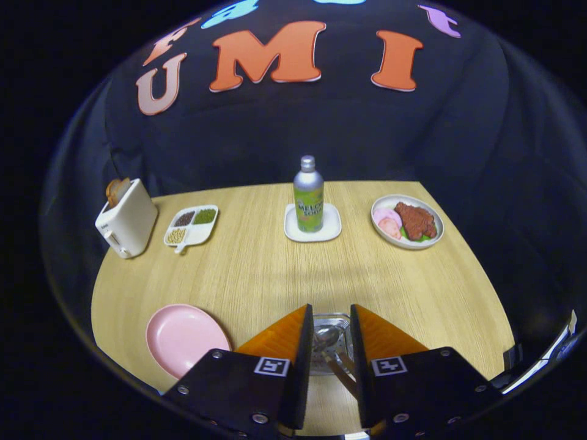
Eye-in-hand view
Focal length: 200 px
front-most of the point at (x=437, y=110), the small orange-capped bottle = no small orange-capped bottle in view
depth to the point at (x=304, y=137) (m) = 0.619
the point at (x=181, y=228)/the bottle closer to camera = bottle
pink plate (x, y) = (x=183, y=337)
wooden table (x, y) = (x=266, y=269)
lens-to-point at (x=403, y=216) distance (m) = 0.448
